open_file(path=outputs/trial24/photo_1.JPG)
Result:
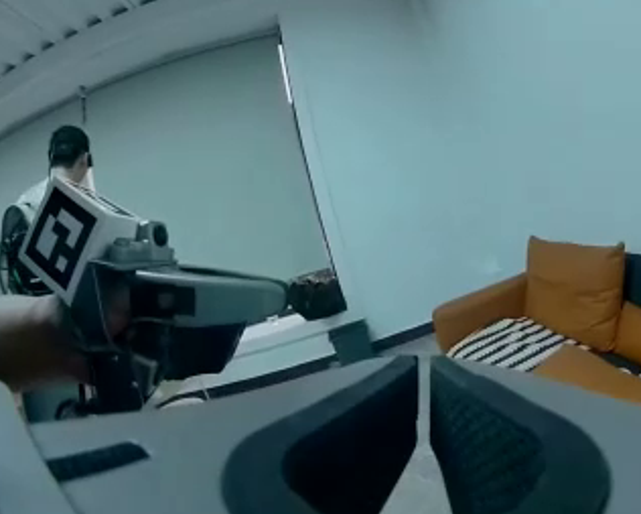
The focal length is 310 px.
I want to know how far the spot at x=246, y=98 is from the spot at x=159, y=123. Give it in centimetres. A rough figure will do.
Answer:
71 cm
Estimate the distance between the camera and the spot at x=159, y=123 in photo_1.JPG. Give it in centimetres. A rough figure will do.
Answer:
223 cm
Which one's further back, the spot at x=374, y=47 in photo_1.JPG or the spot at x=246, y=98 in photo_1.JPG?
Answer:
the spot at x=246, y=98 in photo_1.JPG
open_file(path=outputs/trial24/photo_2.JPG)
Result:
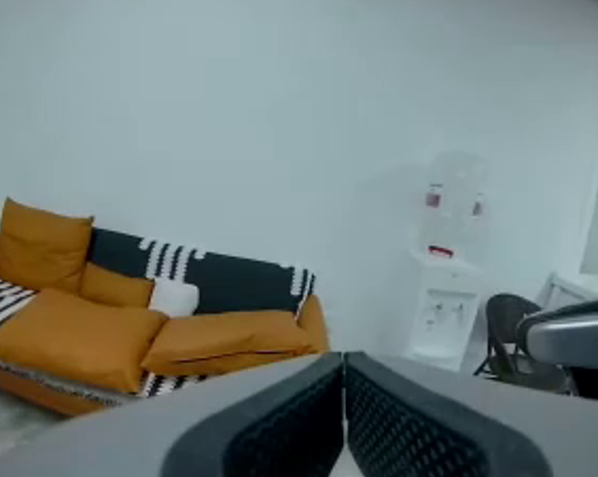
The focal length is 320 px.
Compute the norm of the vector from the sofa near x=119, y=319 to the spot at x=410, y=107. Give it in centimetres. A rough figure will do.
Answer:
151 cm
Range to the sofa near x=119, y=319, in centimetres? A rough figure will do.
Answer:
106 cm
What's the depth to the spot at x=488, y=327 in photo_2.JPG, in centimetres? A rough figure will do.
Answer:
132 cm
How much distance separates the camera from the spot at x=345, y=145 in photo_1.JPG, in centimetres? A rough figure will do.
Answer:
192 cm
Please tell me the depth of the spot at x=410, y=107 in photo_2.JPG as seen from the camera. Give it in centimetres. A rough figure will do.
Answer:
139 cm
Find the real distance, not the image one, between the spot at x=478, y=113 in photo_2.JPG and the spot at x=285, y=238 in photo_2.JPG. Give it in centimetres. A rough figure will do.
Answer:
116 cm
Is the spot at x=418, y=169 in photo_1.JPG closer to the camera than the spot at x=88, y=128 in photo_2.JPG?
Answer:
no
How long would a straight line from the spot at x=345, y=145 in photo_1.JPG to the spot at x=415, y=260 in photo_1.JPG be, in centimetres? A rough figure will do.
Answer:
91 cm
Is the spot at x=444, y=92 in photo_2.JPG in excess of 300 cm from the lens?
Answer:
no
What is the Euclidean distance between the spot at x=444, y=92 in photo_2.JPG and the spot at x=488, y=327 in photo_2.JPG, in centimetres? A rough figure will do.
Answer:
116 cm
